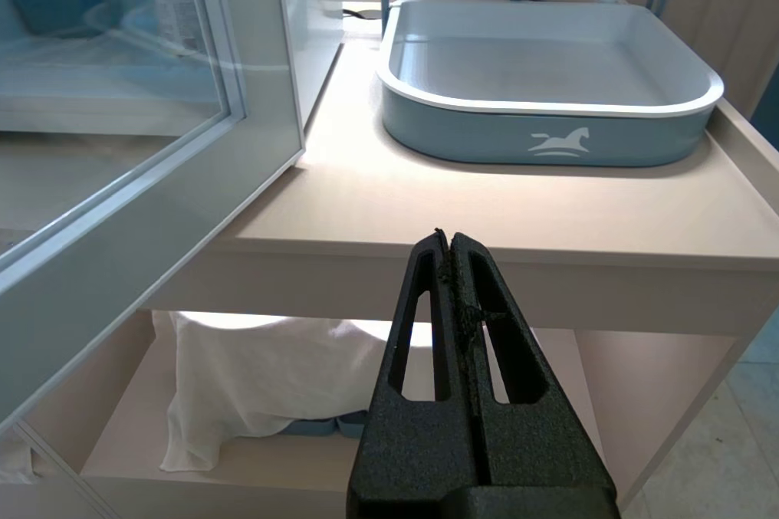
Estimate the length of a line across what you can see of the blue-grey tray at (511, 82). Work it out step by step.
True span ≈ 32.6 cm
Endpoints: (381, 79), (722, 87)
Apparent span = √((722 − 381)² + (87 − 79)²) = 341 px
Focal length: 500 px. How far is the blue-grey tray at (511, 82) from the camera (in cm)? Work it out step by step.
Depth = focal length × true span / apparent span = 500 × 32.6 / 341 = 47.8 cm
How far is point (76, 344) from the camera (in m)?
0.272
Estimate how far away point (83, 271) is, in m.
0.271
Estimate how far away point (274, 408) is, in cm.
74.3
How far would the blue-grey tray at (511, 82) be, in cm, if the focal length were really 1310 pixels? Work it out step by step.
Depth = focal length × true span / apparent span = 1310 × 32.6 / 341 = 125.2 cm
